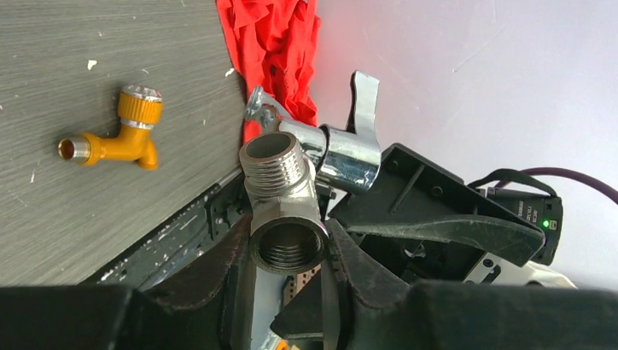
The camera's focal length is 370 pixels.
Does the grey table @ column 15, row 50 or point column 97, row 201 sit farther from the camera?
point column 97, row 201

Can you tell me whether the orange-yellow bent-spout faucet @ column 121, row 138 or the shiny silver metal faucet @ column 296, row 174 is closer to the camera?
the shiny silver metal faucet

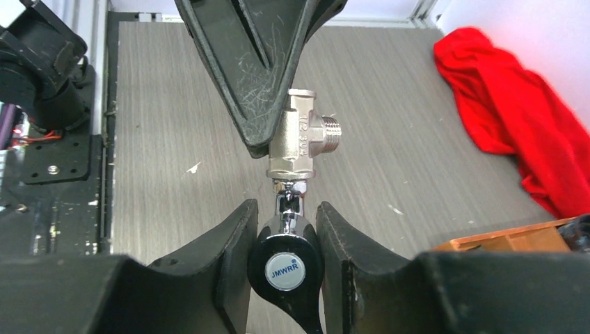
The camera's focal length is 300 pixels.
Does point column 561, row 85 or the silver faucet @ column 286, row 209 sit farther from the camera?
point column 561, row 85

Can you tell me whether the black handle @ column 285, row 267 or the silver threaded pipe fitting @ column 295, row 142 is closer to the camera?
the black handle

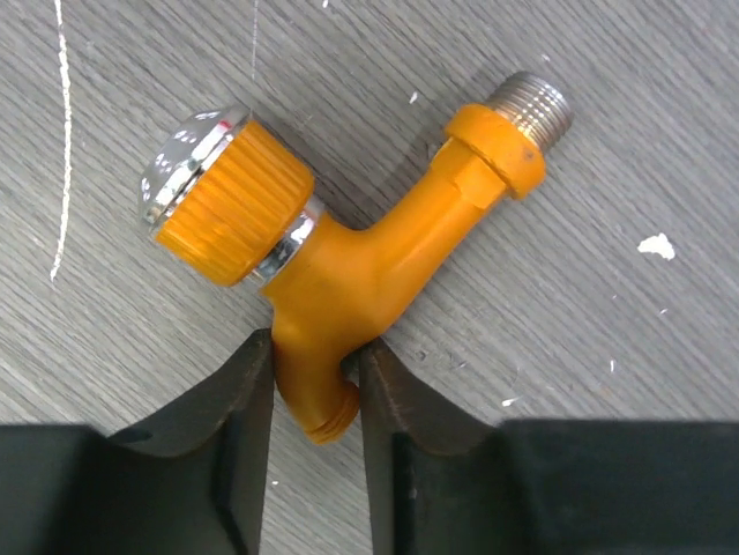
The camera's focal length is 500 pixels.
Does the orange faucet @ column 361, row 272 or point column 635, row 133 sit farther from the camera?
point column 635, row 133

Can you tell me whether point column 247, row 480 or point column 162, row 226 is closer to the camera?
point column 247, row 480

